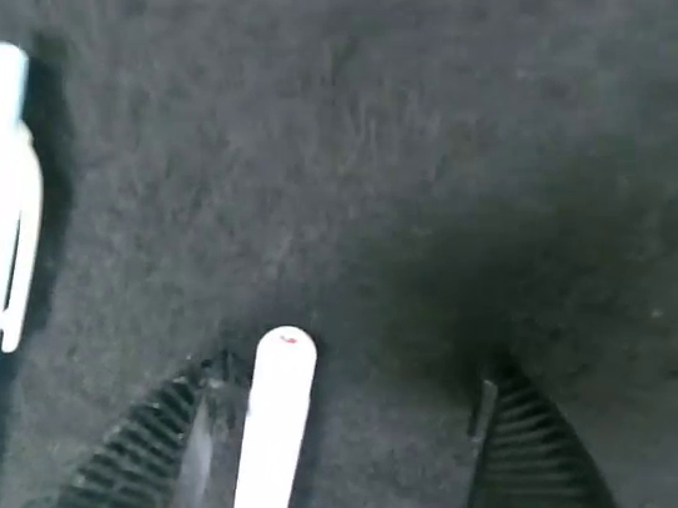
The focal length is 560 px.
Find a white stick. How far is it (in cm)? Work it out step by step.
Position in the image: (274, 456)
Opposite edges: (240, 458), (296, 470)
Span in pixels = √((296 − 240)² + (470 − 458)²) = 57 px
Real span ≈ 1.3 cm
Depth = focal length × real span ÷ span in pixels = 560 × 1.3 ÷ 57 = 12.8 cm
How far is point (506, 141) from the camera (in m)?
0.09
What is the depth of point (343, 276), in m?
0.10
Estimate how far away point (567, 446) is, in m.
0.09
